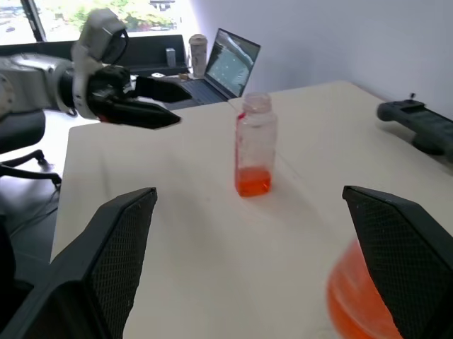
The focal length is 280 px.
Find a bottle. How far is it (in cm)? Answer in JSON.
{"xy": [257, 120], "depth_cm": 36.6}
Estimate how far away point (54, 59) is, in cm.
35.3
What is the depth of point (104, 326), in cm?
6.1
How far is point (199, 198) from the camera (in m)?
0.442
